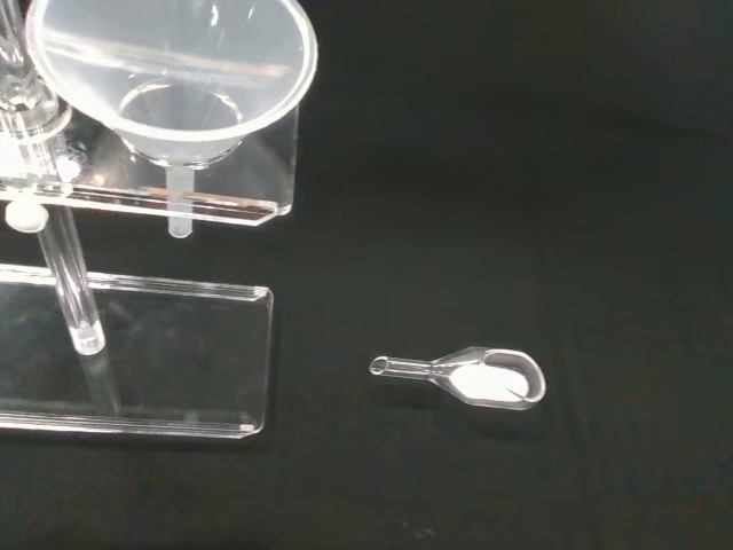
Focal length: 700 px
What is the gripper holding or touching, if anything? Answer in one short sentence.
No gripper is visible in the photo, so nothing can be seen being held or touched.
Which is farther from the spot the photo was taken from, the spot at pixel (418, 398) or the spot at pixel (456, 245)?
spot at pixel (456, 245)
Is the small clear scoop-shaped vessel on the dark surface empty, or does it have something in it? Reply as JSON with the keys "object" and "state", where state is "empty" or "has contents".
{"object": "small clear scoop-shaped vessel", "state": "has contents"}
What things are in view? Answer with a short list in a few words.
Translucent funnel, clear stand, clear tube, small clear scoop with white contents, black surface
How far is the spot at pixel (361, 529) from where the picture was taken (mm)?
369
Checking: how far is the spot at pixel (444, 325) from my camera right now (mm)?
449
Let me know the depth of the funnel at (172, 68). Measure in mm.
256
